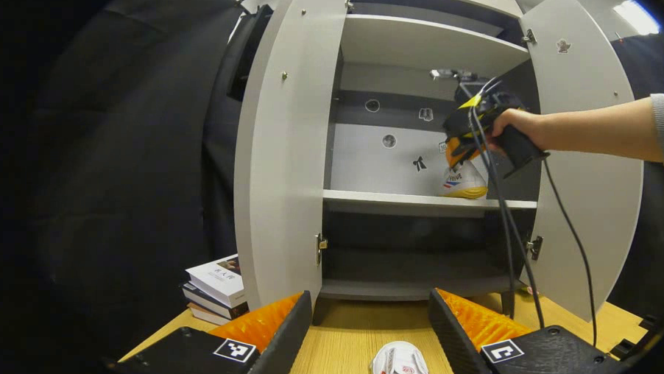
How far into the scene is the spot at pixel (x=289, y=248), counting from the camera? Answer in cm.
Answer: 24.3cm.
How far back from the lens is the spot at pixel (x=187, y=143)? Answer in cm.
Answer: 72.9cm.
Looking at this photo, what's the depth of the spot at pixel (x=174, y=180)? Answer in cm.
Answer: 69.4cm.
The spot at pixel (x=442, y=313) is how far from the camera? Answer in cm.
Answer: 10.4cm.
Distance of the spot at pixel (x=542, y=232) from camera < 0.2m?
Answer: No.
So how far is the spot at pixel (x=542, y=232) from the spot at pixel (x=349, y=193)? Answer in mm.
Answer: 397mm.
